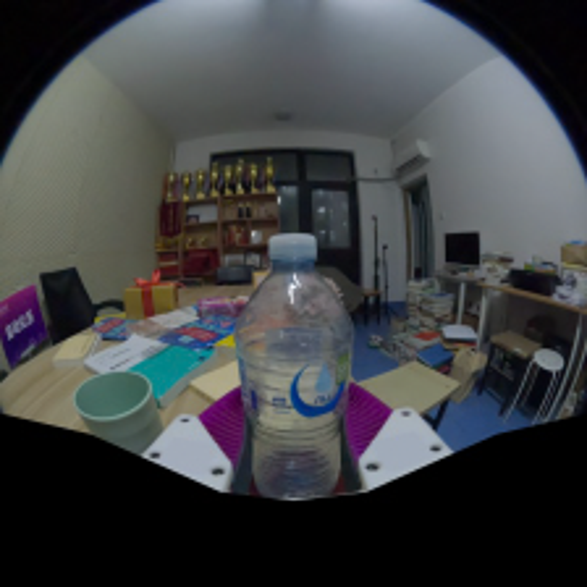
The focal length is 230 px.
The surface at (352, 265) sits 3.66 metres from the camera.
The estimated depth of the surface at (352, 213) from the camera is 3.50 metres.
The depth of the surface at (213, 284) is 3.22 metres.
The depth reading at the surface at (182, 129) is 2.56 metres.
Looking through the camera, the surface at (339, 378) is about 0.10 metres away.
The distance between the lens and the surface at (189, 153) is 3.00 metres.
